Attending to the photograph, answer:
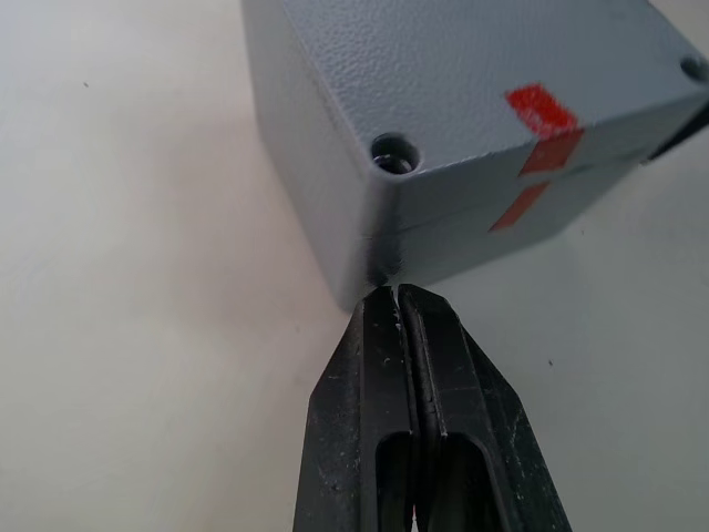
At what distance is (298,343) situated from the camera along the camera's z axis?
0.346 feet

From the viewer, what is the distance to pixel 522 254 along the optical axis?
4.91 inches

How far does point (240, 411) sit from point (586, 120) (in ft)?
0.29

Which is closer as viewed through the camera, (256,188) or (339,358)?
(339,358)

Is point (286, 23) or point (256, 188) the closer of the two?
point (286, 23)

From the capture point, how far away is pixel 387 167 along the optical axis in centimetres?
6.3

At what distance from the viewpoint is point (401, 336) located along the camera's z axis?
0.252ft

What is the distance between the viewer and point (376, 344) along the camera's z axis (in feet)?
0.24

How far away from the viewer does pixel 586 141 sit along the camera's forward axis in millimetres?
73

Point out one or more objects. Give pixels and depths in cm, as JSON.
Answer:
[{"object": "table", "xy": [134, 334], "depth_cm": 10.3}]

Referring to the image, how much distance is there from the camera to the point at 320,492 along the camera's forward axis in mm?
52

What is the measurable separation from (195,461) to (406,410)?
5.7cm

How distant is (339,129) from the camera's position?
0.07 meters

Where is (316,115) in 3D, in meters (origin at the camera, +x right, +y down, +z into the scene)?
(-0.007, -0.026, 0.075)

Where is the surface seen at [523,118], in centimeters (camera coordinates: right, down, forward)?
(2.6, -2.3, 6.7)

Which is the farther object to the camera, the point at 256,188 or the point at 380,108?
the point at 256,188

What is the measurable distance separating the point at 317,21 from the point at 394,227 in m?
0.04
